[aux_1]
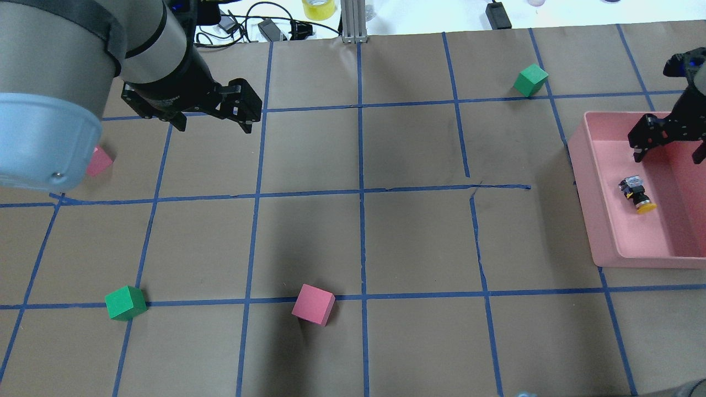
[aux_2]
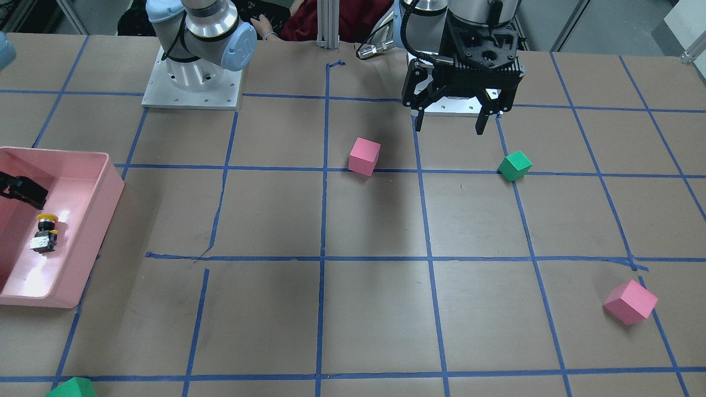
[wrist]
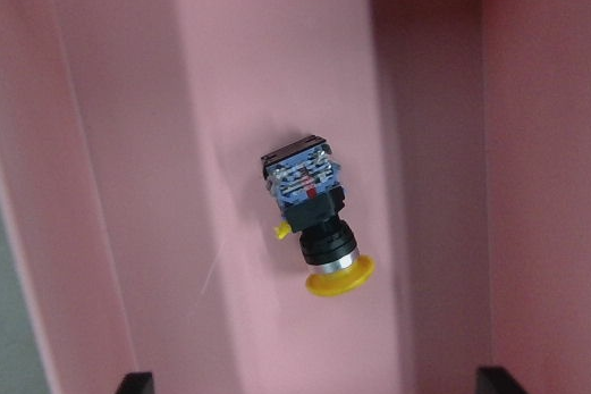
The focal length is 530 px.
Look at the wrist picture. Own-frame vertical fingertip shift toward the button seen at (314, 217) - Up.
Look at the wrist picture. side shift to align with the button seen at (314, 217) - 8 millimetres to the right.
